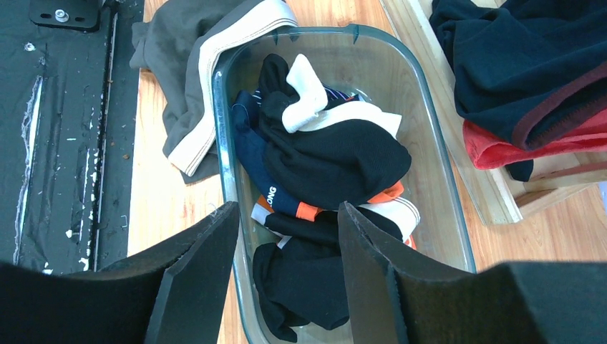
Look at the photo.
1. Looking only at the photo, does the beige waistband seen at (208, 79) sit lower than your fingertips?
no
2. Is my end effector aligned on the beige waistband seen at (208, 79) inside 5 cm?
no
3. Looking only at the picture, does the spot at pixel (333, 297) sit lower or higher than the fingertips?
lower
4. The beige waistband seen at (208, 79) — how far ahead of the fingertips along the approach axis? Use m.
approximately 0.190 m
